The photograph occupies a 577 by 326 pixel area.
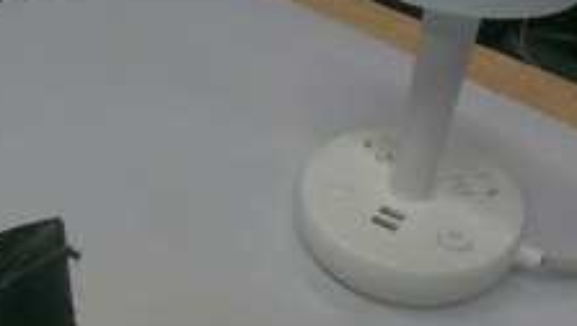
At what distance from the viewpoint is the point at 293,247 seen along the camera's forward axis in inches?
11.84

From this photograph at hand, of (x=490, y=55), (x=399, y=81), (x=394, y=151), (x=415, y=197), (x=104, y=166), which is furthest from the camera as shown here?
(x=490, y=55)

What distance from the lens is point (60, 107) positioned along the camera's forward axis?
39.6 centimetres

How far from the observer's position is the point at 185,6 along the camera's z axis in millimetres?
535

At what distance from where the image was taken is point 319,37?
0.49 meters

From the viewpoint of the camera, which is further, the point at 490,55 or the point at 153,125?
the point at 490,55

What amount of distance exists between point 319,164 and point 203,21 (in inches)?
10.00

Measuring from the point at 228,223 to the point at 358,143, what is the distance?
8.7cm

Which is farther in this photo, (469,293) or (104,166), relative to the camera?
(104,166)

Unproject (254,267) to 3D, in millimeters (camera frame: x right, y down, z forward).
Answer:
(-17, 54, 289)

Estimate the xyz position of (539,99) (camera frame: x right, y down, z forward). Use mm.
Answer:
(207, -52, 471)

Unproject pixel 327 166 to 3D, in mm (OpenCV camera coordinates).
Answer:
(21, 2, 309)

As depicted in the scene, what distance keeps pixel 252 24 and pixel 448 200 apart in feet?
0.93

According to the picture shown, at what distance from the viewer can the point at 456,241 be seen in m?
0.27

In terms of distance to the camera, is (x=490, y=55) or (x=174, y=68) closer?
(x=174, y=68)

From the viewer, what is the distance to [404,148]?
275 mm

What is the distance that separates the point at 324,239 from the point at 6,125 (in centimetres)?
24.1

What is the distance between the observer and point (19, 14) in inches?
20.04

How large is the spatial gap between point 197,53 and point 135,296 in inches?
9.77

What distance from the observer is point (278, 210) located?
323 mm

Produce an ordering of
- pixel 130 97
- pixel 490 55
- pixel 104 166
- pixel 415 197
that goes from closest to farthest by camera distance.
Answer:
pixel 415 197 < pixel 104 166 < pixel 130 97 < pixel 490 55

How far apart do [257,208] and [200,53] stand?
19.0 centimetres

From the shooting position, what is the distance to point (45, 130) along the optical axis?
0.37 metres
